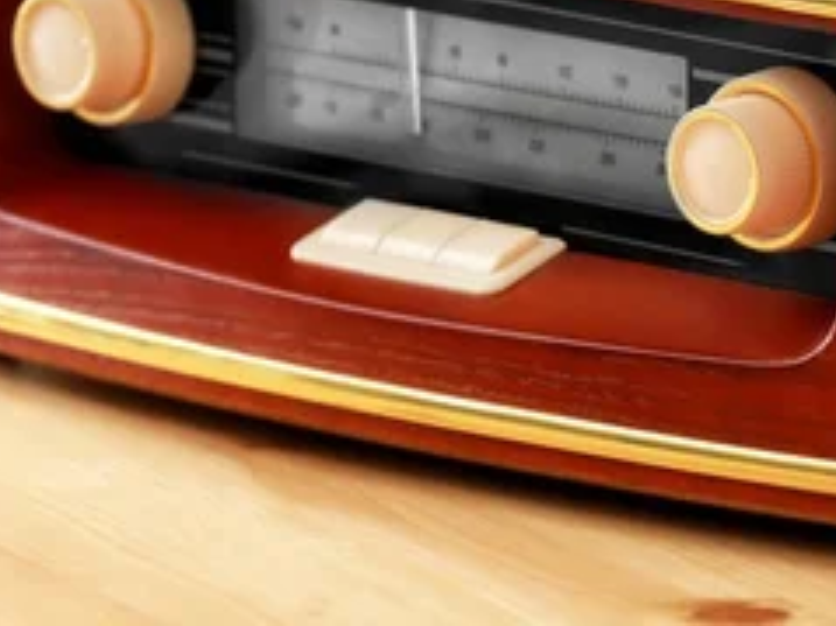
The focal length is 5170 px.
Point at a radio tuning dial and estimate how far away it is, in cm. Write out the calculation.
Position in the image: (764, 162)
Edge pixels: (715, 232), (816, 78)
Span in the image = √((816 − 715)² + (232 − 78)²) = 184 px
True span ≈ 3.6 cm
Depth = focal length × true span ÷ span in the image = 5170 × 3.6 ÷ 184 = 101.2 cm
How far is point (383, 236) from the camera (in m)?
1.053
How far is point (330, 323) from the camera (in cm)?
104.6
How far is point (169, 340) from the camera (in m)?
1.066
